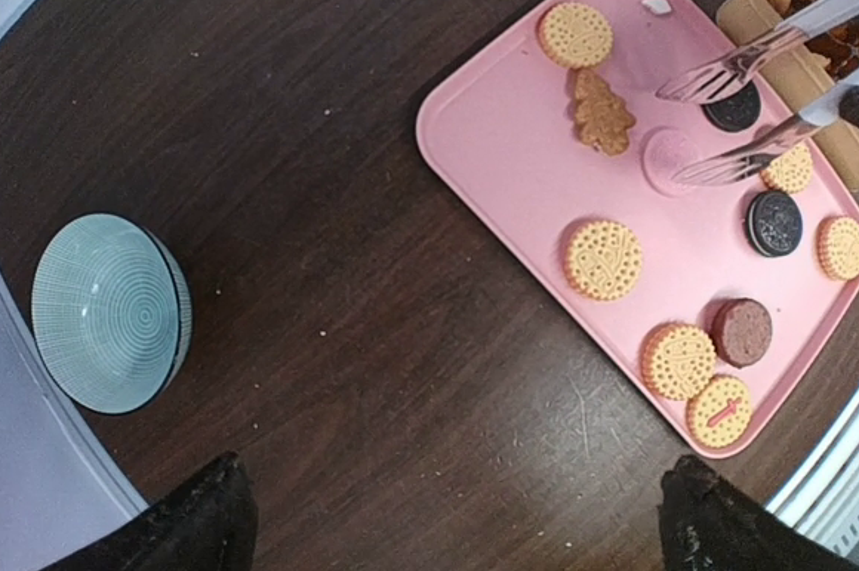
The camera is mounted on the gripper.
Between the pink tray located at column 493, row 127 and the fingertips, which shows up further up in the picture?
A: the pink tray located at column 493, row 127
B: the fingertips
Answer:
A
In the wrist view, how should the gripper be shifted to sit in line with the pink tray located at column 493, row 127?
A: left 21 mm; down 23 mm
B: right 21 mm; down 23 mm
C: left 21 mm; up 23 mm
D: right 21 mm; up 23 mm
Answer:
D
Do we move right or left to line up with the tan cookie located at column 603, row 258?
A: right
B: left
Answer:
A
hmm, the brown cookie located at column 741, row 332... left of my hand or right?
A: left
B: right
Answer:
B
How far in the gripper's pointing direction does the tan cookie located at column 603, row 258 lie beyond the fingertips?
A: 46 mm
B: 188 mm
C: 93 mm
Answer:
B
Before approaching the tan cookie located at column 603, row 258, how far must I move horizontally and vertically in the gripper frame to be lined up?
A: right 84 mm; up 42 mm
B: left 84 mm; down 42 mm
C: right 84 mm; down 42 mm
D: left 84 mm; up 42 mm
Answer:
C
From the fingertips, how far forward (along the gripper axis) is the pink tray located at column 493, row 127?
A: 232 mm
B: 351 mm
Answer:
A
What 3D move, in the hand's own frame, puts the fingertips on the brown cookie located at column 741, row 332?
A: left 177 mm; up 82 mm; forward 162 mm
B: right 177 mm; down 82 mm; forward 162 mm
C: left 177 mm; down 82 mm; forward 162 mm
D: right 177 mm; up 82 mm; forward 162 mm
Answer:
B
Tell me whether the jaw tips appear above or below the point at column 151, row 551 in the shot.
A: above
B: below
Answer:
A
